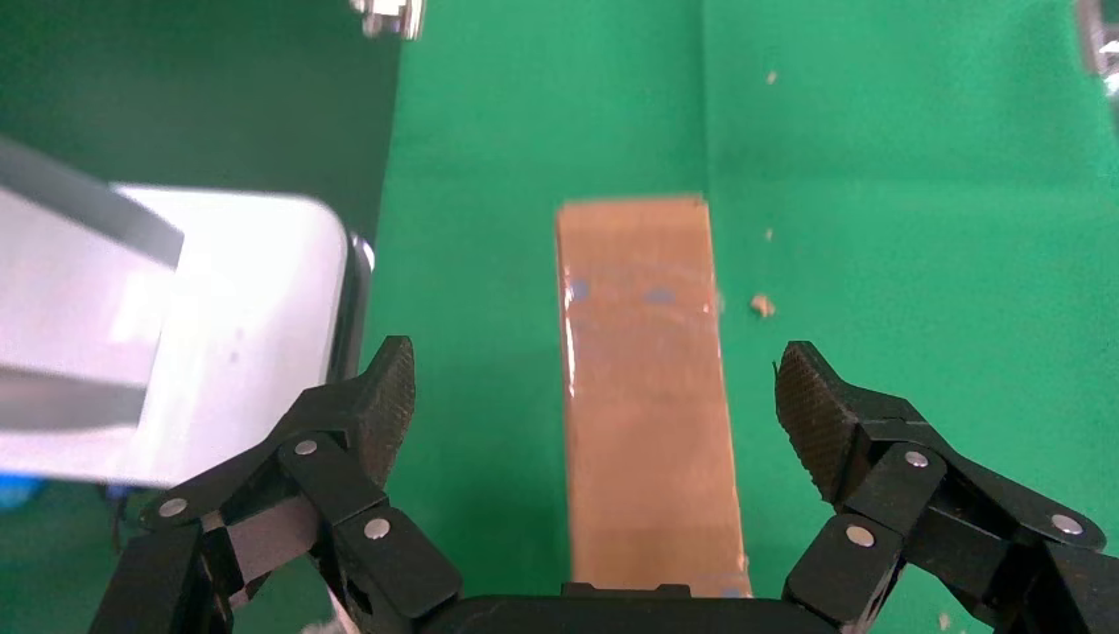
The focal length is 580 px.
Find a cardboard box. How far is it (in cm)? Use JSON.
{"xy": [655, 521], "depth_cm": 16.9}
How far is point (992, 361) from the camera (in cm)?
40.0
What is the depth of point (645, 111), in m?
0.468
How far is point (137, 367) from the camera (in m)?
0.766
